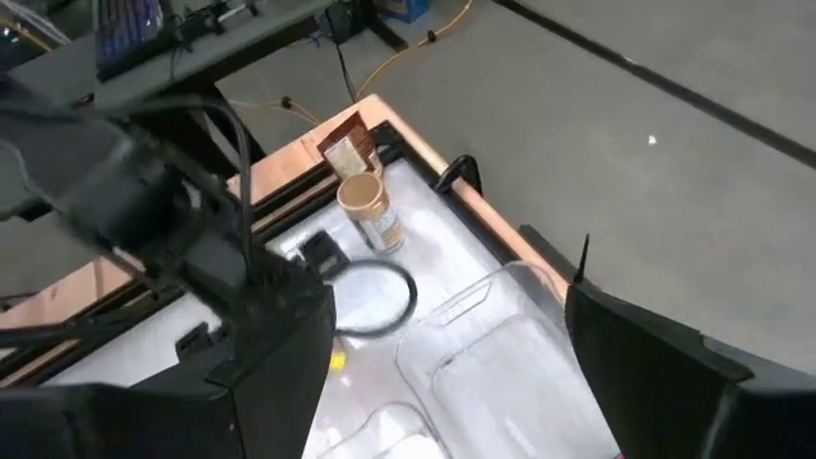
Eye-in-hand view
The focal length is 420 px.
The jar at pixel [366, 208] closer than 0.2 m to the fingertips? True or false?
false
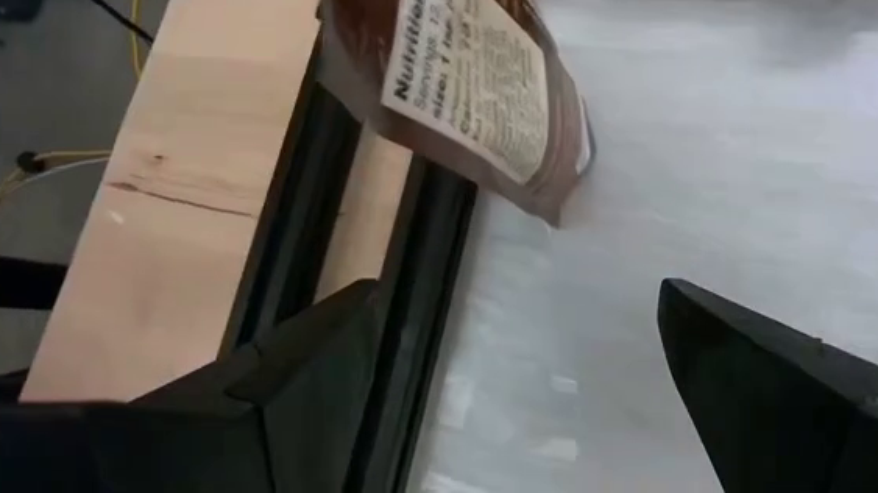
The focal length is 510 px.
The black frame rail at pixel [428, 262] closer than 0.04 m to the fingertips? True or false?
false
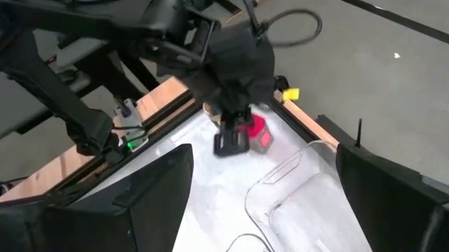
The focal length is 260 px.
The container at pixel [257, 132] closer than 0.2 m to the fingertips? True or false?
false
